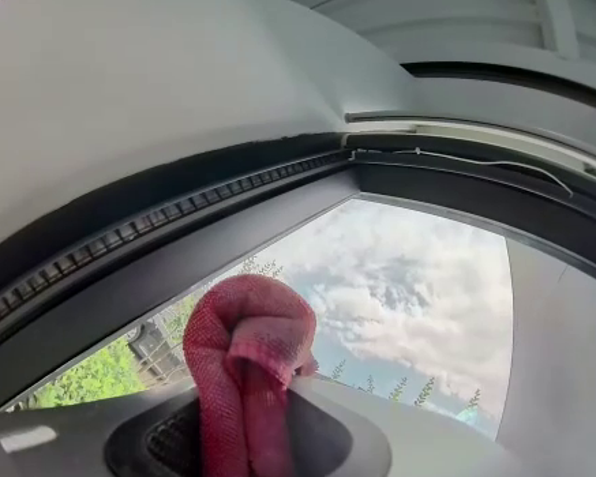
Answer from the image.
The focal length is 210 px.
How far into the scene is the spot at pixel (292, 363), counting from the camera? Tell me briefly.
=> Maybe 6.9 centimetres.
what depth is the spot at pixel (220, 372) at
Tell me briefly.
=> I'd estimate 6.1 centimetres.
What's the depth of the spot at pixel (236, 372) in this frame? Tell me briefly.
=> It's 6.3 centimetres away.
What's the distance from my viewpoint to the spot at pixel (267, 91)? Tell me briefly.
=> About 26.2 centimetres from the camera.
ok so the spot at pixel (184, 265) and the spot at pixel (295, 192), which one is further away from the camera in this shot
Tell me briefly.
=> The spot at pixel (295, 192) is deeper.
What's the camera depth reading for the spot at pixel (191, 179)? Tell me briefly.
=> I'd estimate 20.0 centimetres.
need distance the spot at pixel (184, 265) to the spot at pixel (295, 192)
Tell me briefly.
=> Close to 17.1 centimetres.
